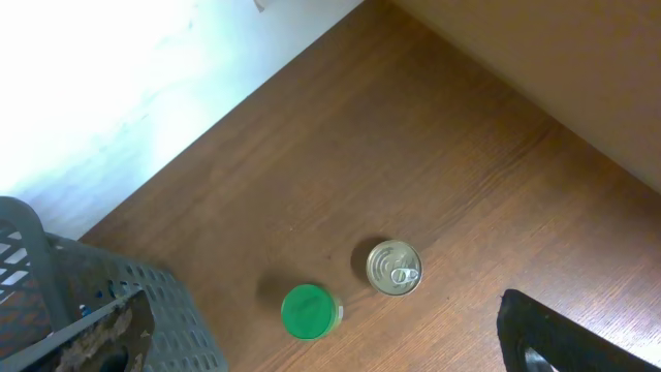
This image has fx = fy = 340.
The left/right gap between the gripper fingers and the tin can measures 0.087 meters to the right.
Seen from the gripper's frame, the fingertips reach the green-lidded jar by moving 0.022 meters to the left, 0.243 meters down and 0.238 meters forward.
Projected onto the approach axis, the distance from the fingertips to the tin can comes to 0.298 meters.
